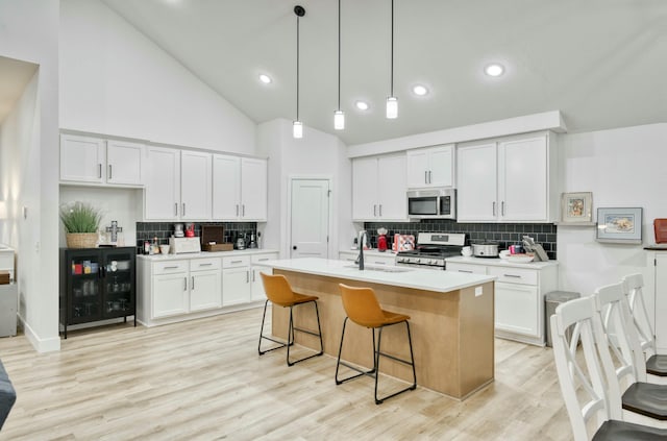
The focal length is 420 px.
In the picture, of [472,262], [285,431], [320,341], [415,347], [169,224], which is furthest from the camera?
[169,224]

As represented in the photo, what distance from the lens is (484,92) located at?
4742mm

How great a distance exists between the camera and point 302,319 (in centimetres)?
451

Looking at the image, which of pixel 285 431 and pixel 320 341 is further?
pixel 320 341

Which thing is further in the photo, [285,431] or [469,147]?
[469,147]

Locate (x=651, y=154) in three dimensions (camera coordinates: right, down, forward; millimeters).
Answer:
(3365, -694, 4414)

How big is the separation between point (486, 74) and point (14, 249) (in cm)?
645

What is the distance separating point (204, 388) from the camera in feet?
11.2

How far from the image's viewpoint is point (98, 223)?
5.36 m

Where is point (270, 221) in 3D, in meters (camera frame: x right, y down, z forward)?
(-1.01, 0.02, 6.68)

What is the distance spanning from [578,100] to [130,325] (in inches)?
234

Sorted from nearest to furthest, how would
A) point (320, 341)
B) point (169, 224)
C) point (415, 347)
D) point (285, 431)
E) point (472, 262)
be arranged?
point (285, 431) < point (415, 347) < point (320, 341) < point (472, 262) < point (169, 224)

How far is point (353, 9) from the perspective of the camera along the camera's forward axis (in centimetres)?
421

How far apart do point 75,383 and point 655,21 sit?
221 inches

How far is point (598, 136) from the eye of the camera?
4738 mm

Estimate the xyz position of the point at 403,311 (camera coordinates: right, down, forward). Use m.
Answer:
(0.60, 0.77, 3.57)

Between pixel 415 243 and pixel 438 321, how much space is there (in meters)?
3.10

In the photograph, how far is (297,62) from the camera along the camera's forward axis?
17.1 feet

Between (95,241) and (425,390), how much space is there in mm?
4191

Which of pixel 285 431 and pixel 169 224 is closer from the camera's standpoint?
pixel 285 431

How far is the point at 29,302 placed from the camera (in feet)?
15.7

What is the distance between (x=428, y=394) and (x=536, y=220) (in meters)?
2.64

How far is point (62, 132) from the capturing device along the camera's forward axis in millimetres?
4820
